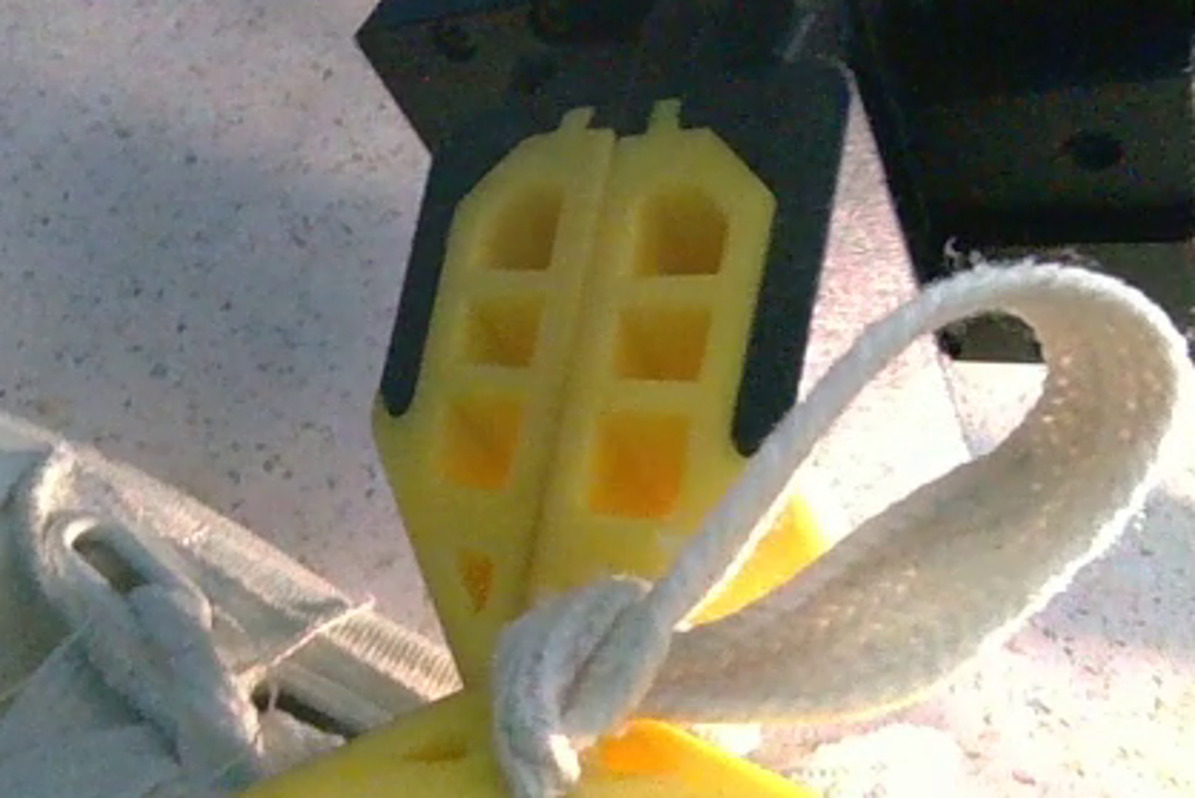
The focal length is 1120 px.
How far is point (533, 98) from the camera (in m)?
0.129
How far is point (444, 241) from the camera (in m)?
0.126
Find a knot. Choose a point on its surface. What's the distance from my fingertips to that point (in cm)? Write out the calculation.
Where the fingertips would meet: at (535, 765), depth ~ 9.3 cm
Knot: at (581, 659), depth ~ 7.3 cm
Forward = object depth - fingertip depth = 7.3 - 9.3 = -2.0 cm
Right of the fingertips ~ 0.3 cm
Down from the fingertips ~ -1.4 cm
Straight-line distance = sqrt(forward**2 + right**2 + down**2) = sqrt((-2.0)**2 + 0.3**2 + (-1.4)**2) = 2.5 cm
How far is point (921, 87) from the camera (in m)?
0.130
